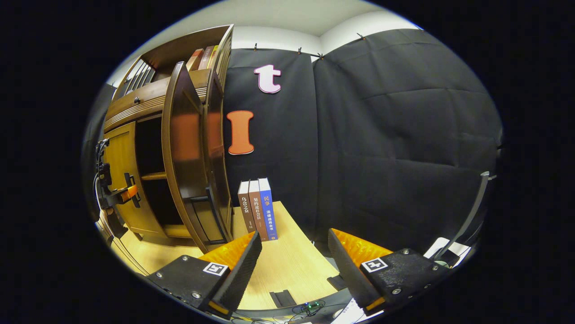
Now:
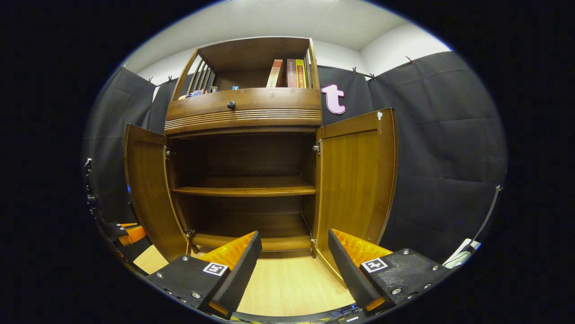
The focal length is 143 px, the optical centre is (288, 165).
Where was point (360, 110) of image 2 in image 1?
[299, 88]
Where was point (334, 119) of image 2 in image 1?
[265, 100]
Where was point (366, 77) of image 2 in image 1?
[313, 57]
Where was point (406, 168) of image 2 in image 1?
[349, 148]
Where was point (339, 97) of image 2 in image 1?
[275, 76]
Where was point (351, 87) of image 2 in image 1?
[291, 67]
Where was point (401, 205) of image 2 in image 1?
[348, 189]
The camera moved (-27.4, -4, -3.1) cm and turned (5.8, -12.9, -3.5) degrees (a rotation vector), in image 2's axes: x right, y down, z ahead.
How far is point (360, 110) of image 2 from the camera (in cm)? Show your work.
Match in image 1: (299, 88)
Lens distortion: too large to triangulate
Estimated depth: about 104.3 cm
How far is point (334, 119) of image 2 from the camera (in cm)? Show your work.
Match in image 1: (265, 100)
Lens distortion: too large to triangulate
Estimated depth: about 103.4 cm
